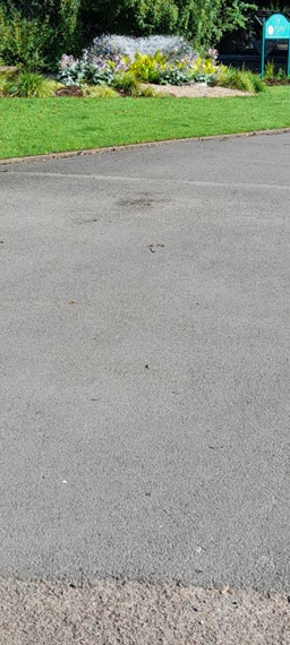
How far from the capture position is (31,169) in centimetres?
1031

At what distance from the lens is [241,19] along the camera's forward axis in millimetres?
24783

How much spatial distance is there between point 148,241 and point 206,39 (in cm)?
1614

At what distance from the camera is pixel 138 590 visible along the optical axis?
303 cm

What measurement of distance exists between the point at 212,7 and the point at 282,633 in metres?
20.6

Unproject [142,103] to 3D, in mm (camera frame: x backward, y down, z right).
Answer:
(-16728, -3770, -50)

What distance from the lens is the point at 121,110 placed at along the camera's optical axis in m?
15.4

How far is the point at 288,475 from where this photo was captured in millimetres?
3771

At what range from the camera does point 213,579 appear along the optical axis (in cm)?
309

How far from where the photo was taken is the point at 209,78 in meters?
20.5

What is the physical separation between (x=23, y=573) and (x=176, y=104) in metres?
14.6

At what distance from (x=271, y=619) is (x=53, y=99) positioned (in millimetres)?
14689

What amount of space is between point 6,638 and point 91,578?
14.7 inches

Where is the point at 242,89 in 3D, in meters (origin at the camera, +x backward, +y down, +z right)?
(-20.65, -4.94, 2.07)

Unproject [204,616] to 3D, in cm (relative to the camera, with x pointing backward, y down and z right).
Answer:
(-292, 84, 17)

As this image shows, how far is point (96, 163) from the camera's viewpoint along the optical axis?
10821 millimetres

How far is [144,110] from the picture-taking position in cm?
1562
